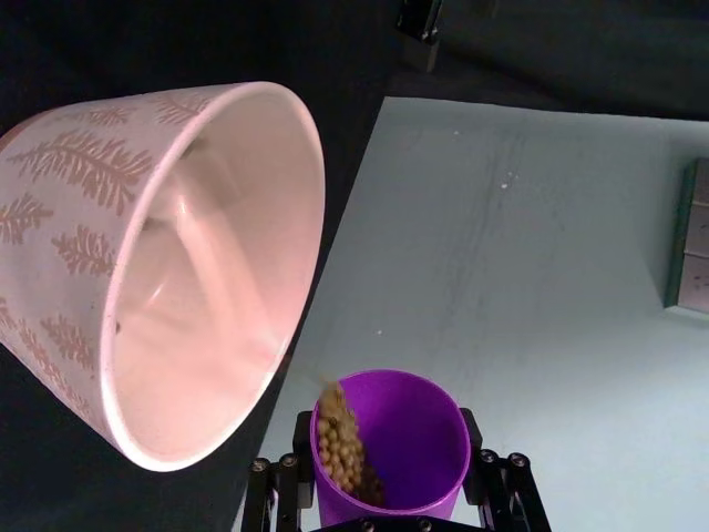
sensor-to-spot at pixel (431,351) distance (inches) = 28.9
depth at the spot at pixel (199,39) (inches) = 8.4
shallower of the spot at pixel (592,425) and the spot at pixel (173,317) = spot at pixel (173,317)
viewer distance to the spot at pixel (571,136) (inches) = 31.5
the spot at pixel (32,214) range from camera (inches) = 4.3
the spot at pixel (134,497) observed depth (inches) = 10.5
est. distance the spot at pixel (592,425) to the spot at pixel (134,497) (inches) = 25.6
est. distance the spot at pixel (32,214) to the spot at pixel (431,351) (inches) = 26.7
